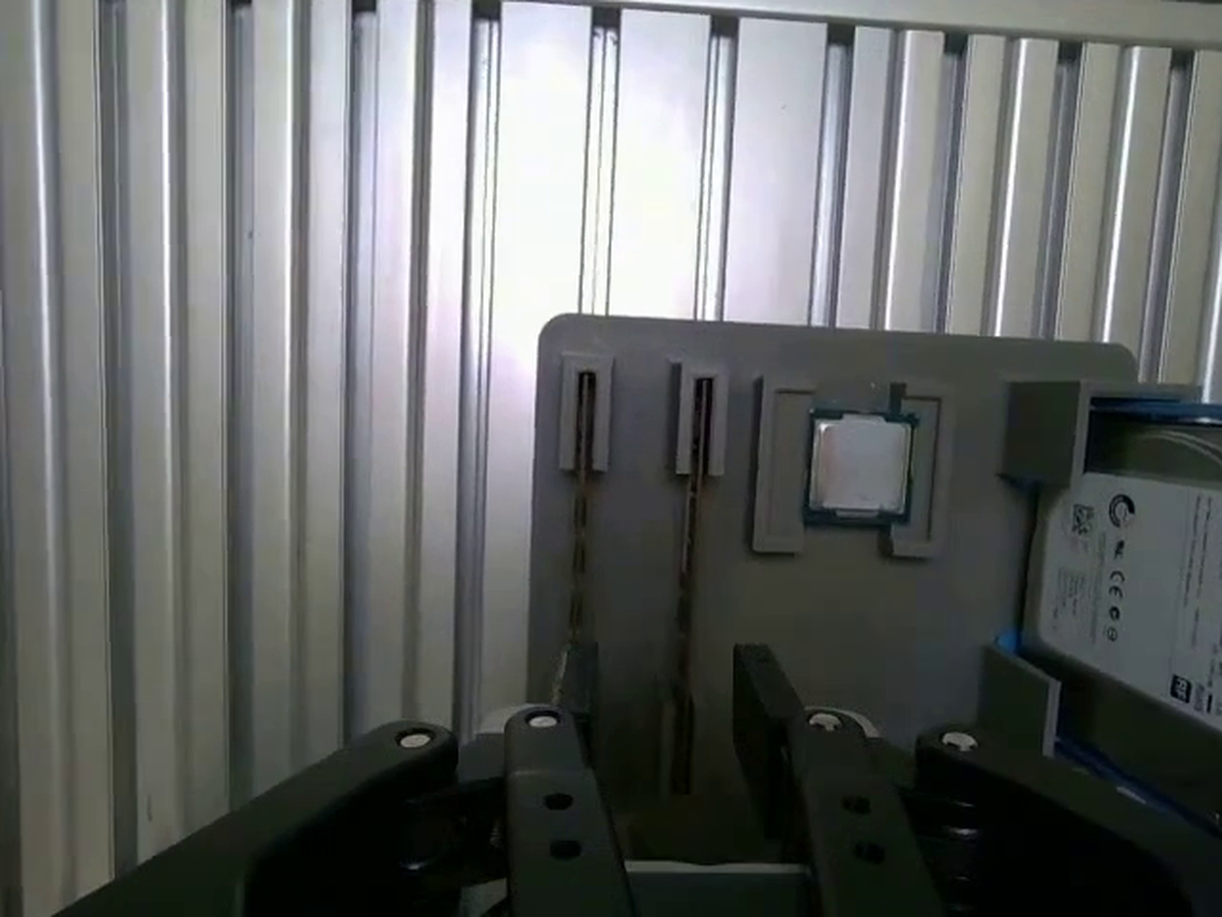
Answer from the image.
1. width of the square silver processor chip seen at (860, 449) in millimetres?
about 32 mm
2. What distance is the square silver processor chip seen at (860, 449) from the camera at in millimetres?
about 243 mm
